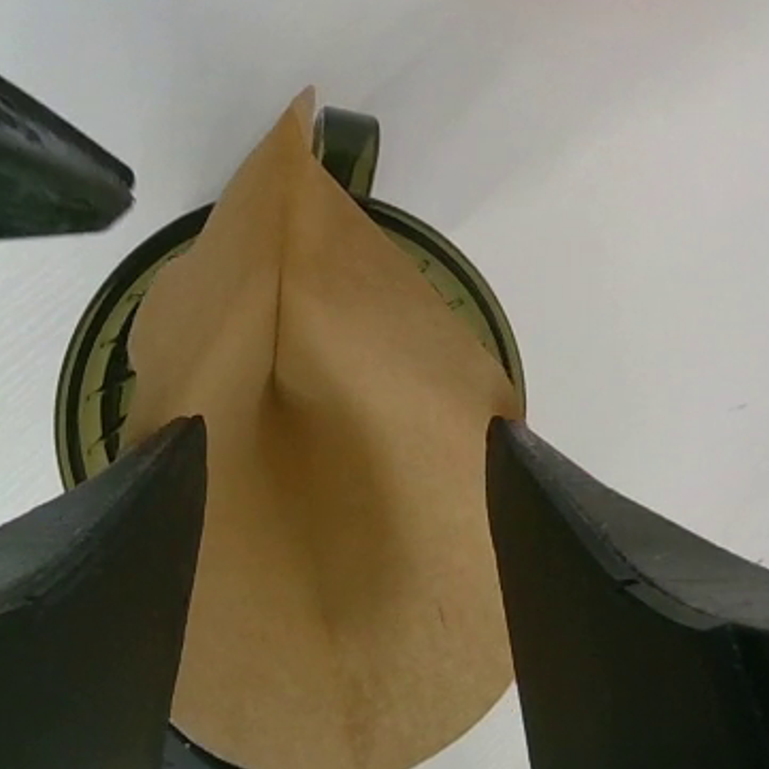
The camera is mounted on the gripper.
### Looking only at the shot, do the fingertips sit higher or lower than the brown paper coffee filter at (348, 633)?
Higher.

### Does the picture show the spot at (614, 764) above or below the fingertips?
Below.

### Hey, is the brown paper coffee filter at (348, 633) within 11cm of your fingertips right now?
Yes.

